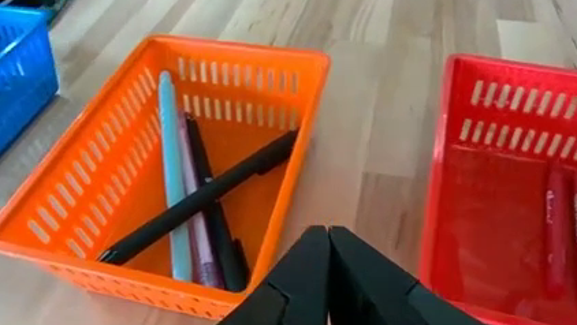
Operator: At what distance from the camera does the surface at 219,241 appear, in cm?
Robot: Roughly 22.0 cm from the viewpoint.
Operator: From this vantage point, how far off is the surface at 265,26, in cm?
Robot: I'd estimate 37.7 cm.
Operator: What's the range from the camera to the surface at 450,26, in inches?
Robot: The camera is 14.4 in from the surface at 450,26.
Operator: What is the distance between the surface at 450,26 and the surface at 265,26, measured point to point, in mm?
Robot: The distance is about 153 mm.
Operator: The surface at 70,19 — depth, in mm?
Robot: Depth: 398 mm.
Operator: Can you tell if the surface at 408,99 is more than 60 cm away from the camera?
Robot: no
